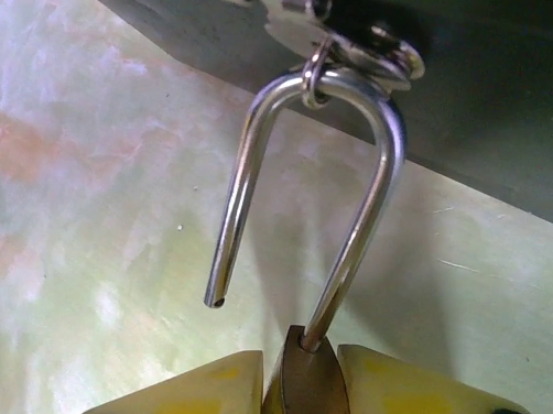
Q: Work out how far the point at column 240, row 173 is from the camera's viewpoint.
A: 7.2 cm
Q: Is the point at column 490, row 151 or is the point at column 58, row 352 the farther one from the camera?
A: The point at column 58, row 352
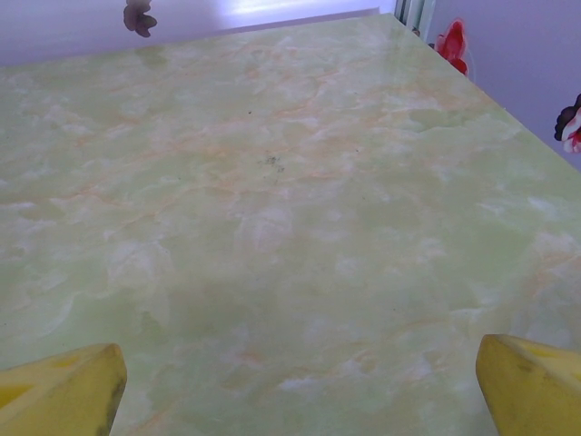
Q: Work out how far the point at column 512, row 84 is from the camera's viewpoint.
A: 34.0 cm
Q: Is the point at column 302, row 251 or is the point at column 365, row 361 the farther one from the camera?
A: The point at column 302, row 251
